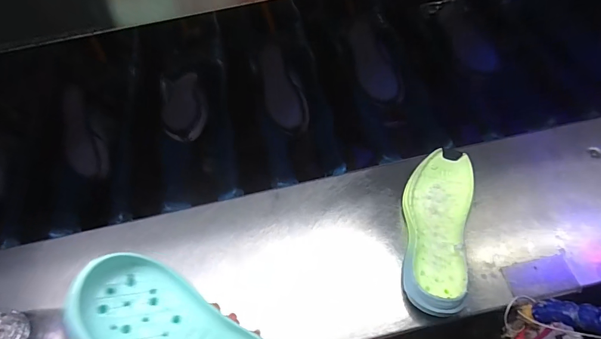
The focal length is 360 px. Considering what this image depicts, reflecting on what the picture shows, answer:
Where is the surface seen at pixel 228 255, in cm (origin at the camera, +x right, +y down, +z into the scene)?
(-10.1, 12.1, 50.4)

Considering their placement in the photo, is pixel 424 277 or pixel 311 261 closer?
pixel 424 277

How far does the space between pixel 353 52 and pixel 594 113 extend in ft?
1.489

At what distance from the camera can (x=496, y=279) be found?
47.2cm

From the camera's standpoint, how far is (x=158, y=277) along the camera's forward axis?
27.4 cm

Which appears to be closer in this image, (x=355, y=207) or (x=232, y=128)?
(x=355, y=207)

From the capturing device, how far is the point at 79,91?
68.0 cm

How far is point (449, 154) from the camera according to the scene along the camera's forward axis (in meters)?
0.523

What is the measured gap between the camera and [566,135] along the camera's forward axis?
57.8 cm

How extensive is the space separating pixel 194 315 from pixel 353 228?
29.6cm

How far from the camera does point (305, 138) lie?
25.47 inches

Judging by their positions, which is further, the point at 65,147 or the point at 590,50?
the point at 590,50

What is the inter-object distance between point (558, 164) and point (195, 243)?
0.563 meters

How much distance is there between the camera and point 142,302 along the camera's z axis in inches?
10.43

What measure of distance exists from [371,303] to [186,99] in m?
0.472

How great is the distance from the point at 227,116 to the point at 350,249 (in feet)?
1.094

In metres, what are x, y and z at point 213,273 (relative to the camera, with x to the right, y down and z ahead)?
(-0.118, 0.142, 0.490)

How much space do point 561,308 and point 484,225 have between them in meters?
0.138

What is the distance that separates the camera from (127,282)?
0.268 meters

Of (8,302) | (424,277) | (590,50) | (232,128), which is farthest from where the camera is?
(590,50)

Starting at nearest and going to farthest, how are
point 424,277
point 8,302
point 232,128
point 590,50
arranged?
point 424,277 < point 8,302 < point 232,128 < point 590,50

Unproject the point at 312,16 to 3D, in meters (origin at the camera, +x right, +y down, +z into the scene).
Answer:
(0.031, -0.388, 0.911)

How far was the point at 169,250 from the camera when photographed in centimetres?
50.8
